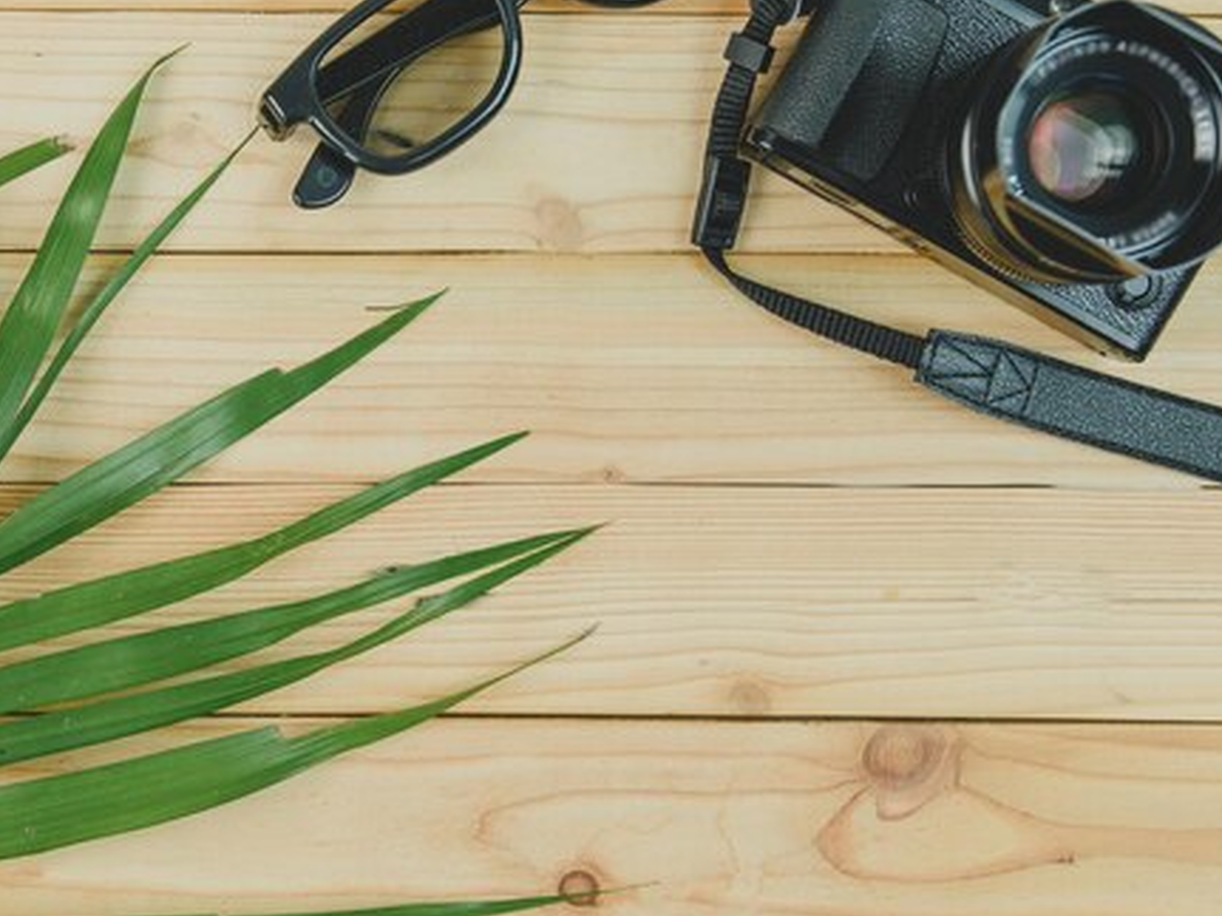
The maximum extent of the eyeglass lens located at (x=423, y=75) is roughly 2.1 inches.
